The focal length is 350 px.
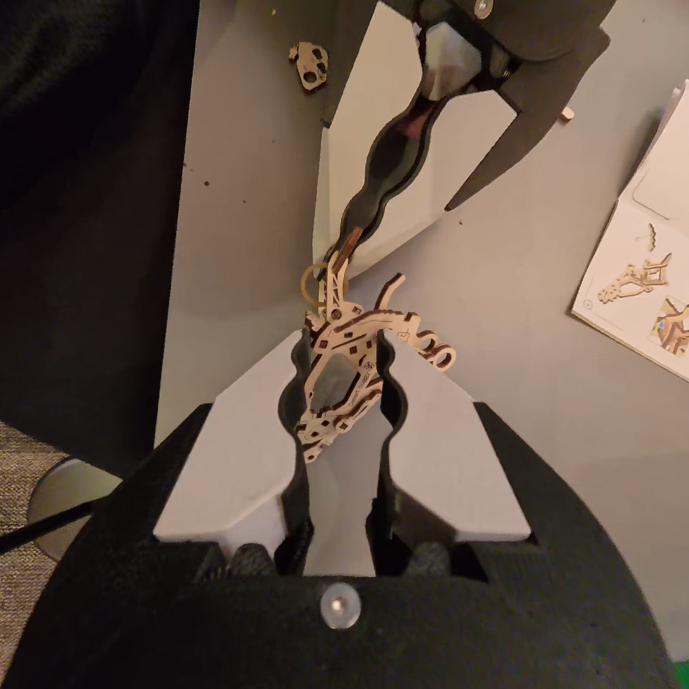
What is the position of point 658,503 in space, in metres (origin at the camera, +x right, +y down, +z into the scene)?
(0.180, 0.092, 0.194)

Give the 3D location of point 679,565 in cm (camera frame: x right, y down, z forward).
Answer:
(18.9, 12.6, 18.7)

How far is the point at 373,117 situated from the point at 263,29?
0.15m

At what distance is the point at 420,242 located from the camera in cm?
21.0

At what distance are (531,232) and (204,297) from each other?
0.20 metres

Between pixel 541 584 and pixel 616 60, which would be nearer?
pixel 541 584

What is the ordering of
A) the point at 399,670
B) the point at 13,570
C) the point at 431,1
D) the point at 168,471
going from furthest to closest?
the point at 13,570 → the point at 431,1 → the point at 168,471 → the point at 399,670

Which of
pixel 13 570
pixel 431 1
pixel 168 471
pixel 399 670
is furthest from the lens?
pixel 13 570

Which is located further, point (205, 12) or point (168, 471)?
point (205, 12)

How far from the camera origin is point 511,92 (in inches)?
5.32

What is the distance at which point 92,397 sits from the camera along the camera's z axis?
0.715ft

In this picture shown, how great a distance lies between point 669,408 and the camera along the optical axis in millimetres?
206

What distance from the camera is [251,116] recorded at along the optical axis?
21.4cm

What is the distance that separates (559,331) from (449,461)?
173 millimetres

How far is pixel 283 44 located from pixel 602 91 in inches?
8.41

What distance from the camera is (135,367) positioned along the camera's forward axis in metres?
0.21

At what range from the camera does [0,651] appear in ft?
2.21

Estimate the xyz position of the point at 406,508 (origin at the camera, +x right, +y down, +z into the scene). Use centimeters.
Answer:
(1.2, 3.3, 6.7)

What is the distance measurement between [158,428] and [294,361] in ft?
0.34

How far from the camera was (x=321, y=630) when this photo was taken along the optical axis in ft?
0.14

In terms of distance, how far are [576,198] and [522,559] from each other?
0.801ft

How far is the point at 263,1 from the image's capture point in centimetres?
23.1
